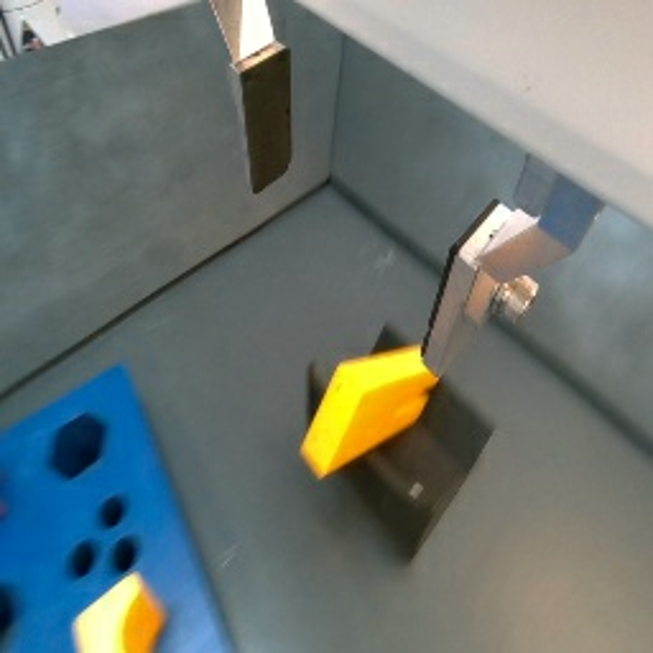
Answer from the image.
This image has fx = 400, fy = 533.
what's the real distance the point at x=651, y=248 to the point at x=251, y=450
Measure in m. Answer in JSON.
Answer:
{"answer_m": 0.399}
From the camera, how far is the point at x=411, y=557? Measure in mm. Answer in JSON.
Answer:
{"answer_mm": 304}
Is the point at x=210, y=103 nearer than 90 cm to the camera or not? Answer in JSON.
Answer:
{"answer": true}
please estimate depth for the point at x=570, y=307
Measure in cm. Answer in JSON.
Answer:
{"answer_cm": 40.2}
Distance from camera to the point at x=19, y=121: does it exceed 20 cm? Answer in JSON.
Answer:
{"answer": true}
